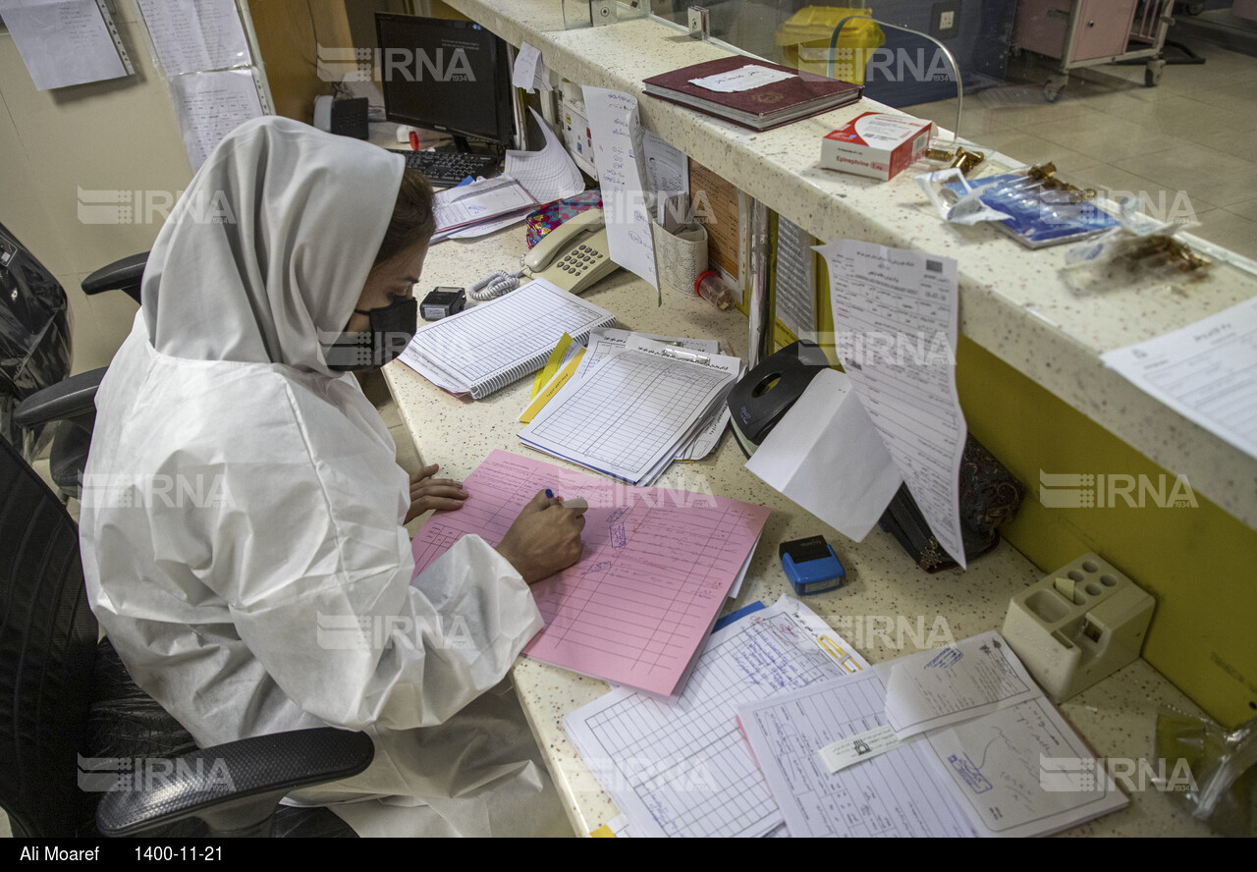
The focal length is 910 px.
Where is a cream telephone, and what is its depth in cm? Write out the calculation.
Pixel: (560, 259)
Edge pixels: (471, 298), (606, 238)
Size in pixels = √((606 - 471)² + (298 - 238)²) = 148 px
Physical size ≈ 23.6 cm
Distance = focal length · physical size / size in pixels = 910 · 23.6 / 148 = 145.1 cm
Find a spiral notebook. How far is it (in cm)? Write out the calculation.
Pixel: (502, 340)
Edge pixels: (411, 367), (600, 306)
Size in pixels = √((600 - 411)² + (367 - 306)²) = 199 px
Physical size ≈ 28.3 cm
Distance = focal length · physical size / size in pixels = 910 · 28.3 / 199 = 129.4 cm
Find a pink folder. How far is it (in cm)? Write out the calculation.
Pixel: (616, 570)
Edge pixels: (435, 514), (722, 605)
Size in pixels = √((722 - 435)² + (605 - 514)²) = 301 px
Physical size ≈ 30.8 cm
Distance = focal length · physical size / size in pixels = 910 · 30.8 / 301 = 93.1 cm
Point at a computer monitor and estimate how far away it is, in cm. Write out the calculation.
Pixel: (445, 77)
Edge pixels: (376, 26), (512, 127)
Size in pixels = √((512 - 376)² + (127 - 26)²) = 169 px
Physical size ≈ 35.6 cm
Distance = focal length · physical size / size in pixels = 910 · 35.6 / 169 = 191.7 cm
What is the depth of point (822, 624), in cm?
86.9
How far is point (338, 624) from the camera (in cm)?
81.9
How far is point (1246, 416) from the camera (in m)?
0.56
